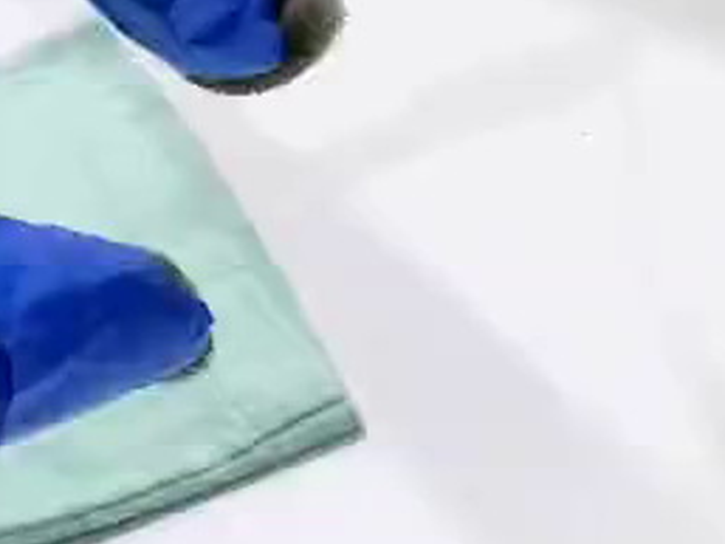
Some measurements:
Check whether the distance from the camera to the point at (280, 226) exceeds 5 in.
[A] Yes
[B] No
[A] Yes
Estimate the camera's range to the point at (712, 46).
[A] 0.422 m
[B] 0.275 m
[B] 0.275 m
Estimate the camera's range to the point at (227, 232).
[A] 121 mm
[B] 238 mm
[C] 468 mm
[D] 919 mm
[B] 238 mm
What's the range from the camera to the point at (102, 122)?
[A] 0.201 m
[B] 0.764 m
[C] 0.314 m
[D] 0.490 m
[C] 0.314 m
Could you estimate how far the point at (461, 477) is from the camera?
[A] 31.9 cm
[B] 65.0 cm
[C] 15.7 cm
[C] 15.7 cm
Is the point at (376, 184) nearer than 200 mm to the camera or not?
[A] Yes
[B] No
[B] No
